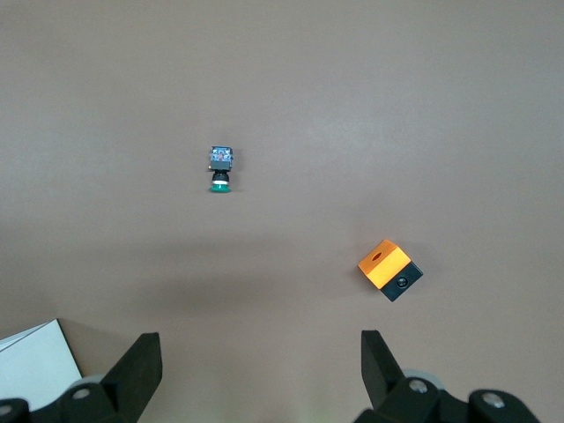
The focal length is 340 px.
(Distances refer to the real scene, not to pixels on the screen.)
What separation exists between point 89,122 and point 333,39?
1.526 feet

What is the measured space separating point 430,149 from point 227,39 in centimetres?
41.1

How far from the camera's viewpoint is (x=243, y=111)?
2.006ft

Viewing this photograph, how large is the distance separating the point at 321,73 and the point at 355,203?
239mm

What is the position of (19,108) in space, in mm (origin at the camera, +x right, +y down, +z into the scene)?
(-483, -190, 617)

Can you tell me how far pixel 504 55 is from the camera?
23.31 inches

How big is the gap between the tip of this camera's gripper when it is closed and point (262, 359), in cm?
54.9

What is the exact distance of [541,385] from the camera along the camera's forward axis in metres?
0.66

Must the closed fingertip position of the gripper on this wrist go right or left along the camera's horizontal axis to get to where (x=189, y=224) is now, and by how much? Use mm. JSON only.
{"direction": "left", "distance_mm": 166}

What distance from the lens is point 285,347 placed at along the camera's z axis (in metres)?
0.66

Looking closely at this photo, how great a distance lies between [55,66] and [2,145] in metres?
0.18

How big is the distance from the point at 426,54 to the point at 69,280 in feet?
2.57

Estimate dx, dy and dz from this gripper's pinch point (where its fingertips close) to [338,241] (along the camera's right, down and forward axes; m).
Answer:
(0.112, -0.006, 0.470)

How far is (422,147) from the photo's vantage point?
2.009 feet

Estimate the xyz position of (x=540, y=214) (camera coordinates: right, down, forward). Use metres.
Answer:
(0.472, 0.003, 0.621)

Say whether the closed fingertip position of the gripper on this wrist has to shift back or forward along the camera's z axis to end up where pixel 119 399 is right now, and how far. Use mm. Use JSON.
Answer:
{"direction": "back", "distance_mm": 50}

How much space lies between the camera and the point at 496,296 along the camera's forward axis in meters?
0.64

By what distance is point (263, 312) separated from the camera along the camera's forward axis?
0.65 meters

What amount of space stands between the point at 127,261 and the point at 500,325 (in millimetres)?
723

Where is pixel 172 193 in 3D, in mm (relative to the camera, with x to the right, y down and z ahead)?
(-207, -36, 630)

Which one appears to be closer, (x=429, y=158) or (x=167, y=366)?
(x=429, y=158)

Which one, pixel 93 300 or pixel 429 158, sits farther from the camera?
pixel 93 300

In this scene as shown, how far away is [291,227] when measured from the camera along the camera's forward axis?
24.90 inches

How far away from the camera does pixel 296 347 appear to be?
2.163 ft
